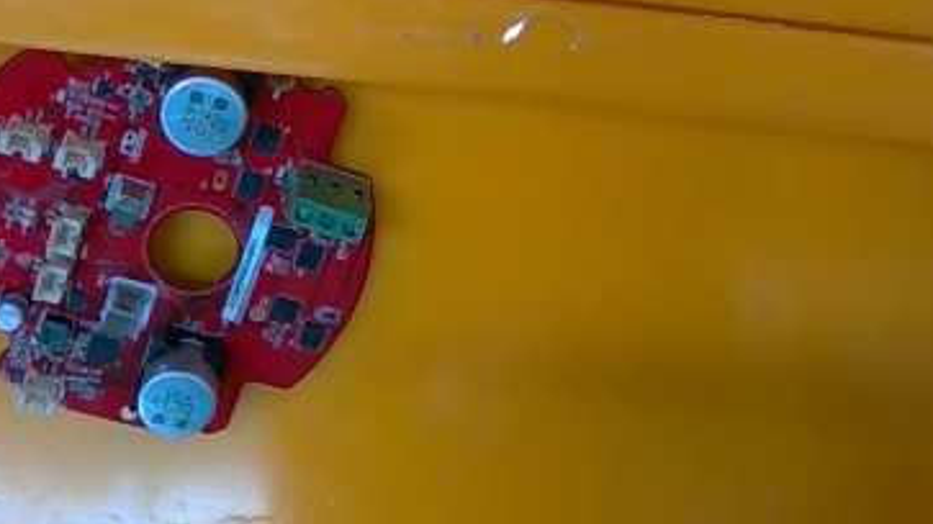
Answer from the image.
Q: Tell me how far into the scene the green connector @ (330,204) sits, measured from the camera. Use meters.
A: I'd say 0.203 meters.
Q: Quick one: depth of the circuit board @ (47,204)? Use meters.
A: 0.207 meters, roughly.
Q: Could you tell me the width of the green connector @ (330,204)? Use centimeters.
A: 1.7 centimeters
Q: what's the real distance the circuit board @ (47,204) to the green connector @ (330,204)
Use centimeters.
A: Straight line: 5.9 centimeters.
